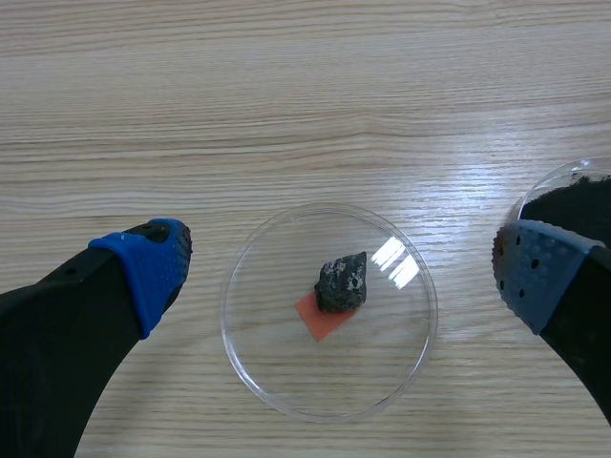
Q1. How far does the point at 356,309 sit from the point at 157,18? [inches] Just the number.
A1. 8.6

Q2. How far is the point at 22,172 beyond the point at 401,313 as seen from the camera? [inches] Just the number.
A2. 1.4

Q3. Of the two, the point at 347,303 and the point at 157,18, which one is farther back?
A3. point at 157,18

Q4. Who's farther from the camera here, the point at 356,309 or the point at 110,260?
A4. point at 356,309

Q5. If I'm looking through this camera, how far away is the point at 586,407? [inches] Just the number.
A5. 5.9

Q6. What is the distance between the point at 22,172 and the point at 401,313, measured point to point? [inches] Just the number.
A6. 8.3

Q7. Estimate the real-world distance between the point at 586,407 and the point at 110,260. [inches] Just the number.
A7. 7.2

